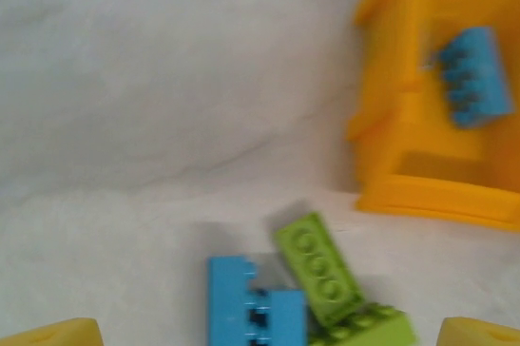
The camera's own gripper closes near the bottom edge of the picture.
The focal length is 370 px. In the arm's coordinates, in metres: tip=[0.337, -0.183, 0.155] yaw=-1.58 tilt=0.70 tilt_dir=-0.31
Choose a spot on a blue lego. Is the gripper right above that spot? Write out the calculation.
Blue lego: pixel (479, 98)
Going straight down, the gripper lands at: (220, 307)
Offset right in the picture: about 0.169 m
Offset up in the picture: about 0.131 m
Picture right, in the arm's axes = (cos(yaw), sin(yaw)) = (cos(-1.58), sin(-1.58)) = (-0.009, -1.000)
Picture up, in the arm's axes = (-sin(yaw), cos(yaw)) = (1.000, -0.009)
Move = offset right * picture right + offset up * picture up = 0.169 * (-0.009, -1.000) + 0.131 * (1.000, -0.009) = (0.129, -0.170) m
Goal = tip + move = (0.337, -0.183) + (0.129, -0.170) = (0.466, -0.353) m
Length of the move = sqrt(0.129^2 + (-0.170)^2) = 0.213 m
Lined up (within 0.02 m)? 0.213 >= 0.02, so no
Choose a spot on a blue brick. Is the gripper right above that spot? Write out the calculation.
Blue brick: pixel (277, 334)
Going straight down, the gripper lands at: (220, 307)
Offset right in the picture: about 0.029 m
Offset up in the picture: about -0.015 m
Picture right, in the arm's axes = (cos(yaw), sin(yaw)) = (cos(-1.58), sin(-1.58)) = (-0.009, -1.000)
Picture up, in the arm's axes = (-sin(yaw), cos(yaw)) = (1.000, -0.009)
Move = offset right * picture right + offset up * picture up = 0.029 * (-0.009, -1.000) + (-0.015) * (1.000, -0.009) = (-0.015, -0.029) m
Goal = tip + move = (0.337, -0.183) + (-0.015, -0.029) = (0.322, -0.212) m
Length of the move = sqrt((-0.015)^2 + (-0.029)^2) = 0.033 m
Lined up (within 0.02 m)? 0.033 >= 0.02, so no
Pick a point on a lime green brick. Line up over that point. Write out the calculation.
Lime green brick: pixel (357, 345)
Going straight down, the gripper lands at: (220, 307)
Offset right in the picture: about 0.074 m
Offset up in the picture: about -0.022 m
Picture right, in the arm's axes = (cos(yaw), sin(yaw)) = (cos(-1.58), sin(-1.58)) = (-0.009, -1.000)
Picture up, in the arm's axes = (-sin(yaw), cos(yaw)) = (1.000, -0.009)
Move = offset right * picture right + offset up * picture up = 0.074 * (-0.009, -1.000) + (-0.022) * (1.000, -0.009) = (-0.023, -0.074) m
Goal = tip + move = (0.337, -0.183) + (-0.023, -0.074) = (0.314, -0.257) m
Length of the move = sqrt((-0.023)^2 + (-0.074)^2) = 0.077 m
Already lined up (within 0.02 m)? 0.077 >= 0.02, so no
